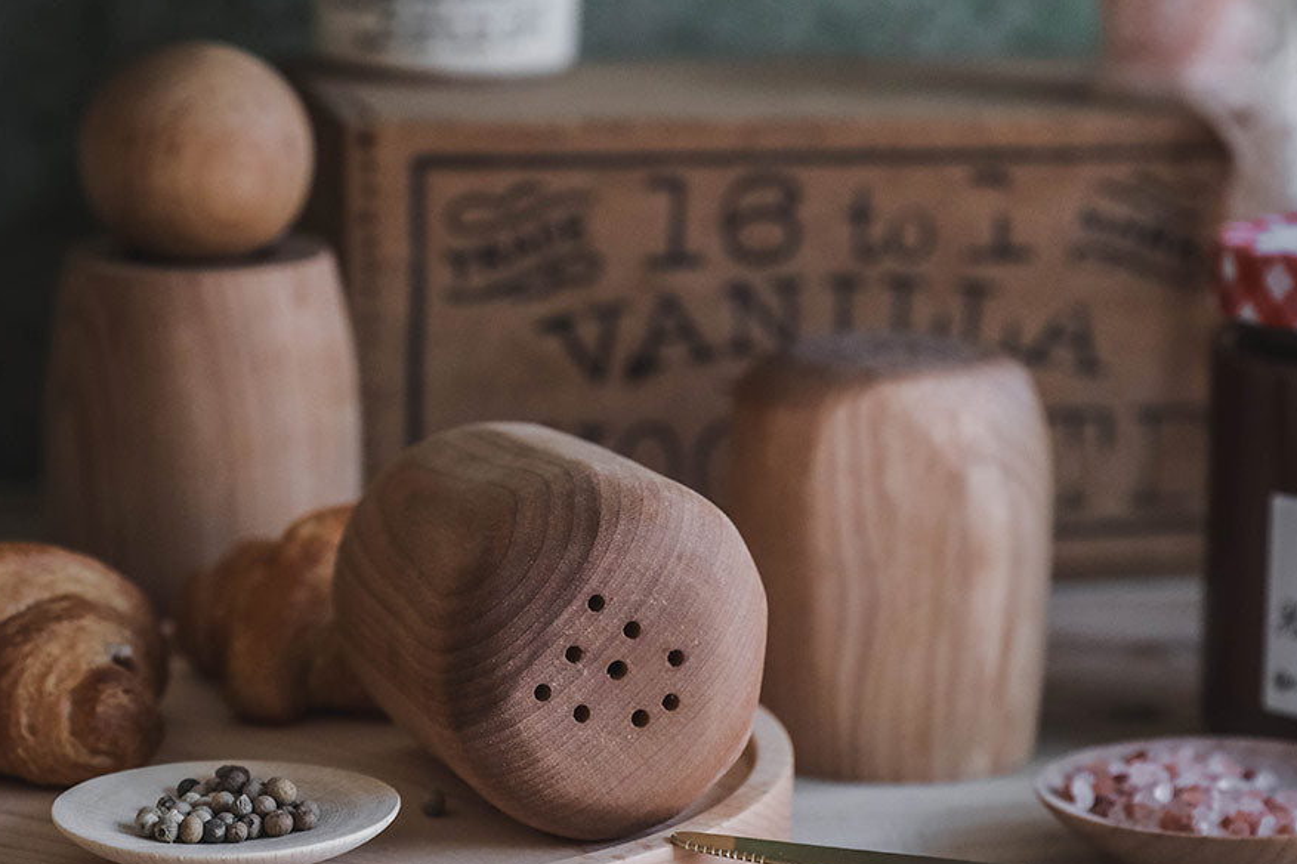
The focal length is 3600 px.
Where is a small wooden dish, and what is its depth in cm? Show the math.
Position in the image: (224, 863)
Edges: (51, 818), (397, 814)
Apparent span = sqrt((397 - 51)^2 + (818 - 814)^2) = 346 px
True span: about 7.3 cm
Depth = focal length * true span / apparent span = 3600 * 7.3 / 346 = 76.0 cm
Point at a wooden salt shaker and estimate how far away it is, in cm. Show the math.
Position in the image: (195, 327)
Edges: (164, 607), (209, 43)
Apparent span = sqrt((209 - 164)^2 + (607 - 43)^2) = 566 px
True span: about 14.7 cm
Depth = focal length * true span / apparent span = 3600 * 14.7 / 566 = 93.5 cm
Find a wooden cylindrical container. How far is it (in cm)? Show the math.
Position in the image: (895, 554)
Edges: (868, 336), (926, 780)
Apparent span = sqrt((926 - 868)^2 + (780 - 336)^2) = 448 px
True span: about 10.8 cm
Depth = focal length * true span / apparent span = 3600 * 10.8 / 448 = 86.8 cm
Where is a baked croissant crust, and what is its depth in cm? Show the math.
Position in the image: (275, 625)
Edges: (271, 539), (280, 721)
Apparent span = sqrt((280 - 271)^2 + (721 - 539)^2) = 182 px
True span: about 4.3 cm
Depth = focal length * true span / apparent span = 3600 * 4.3 / 182 = 85.1 cm
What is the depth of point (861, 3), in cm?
118.8
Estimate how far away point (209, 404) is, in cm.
93.1
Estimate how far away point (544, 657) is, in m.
0.758
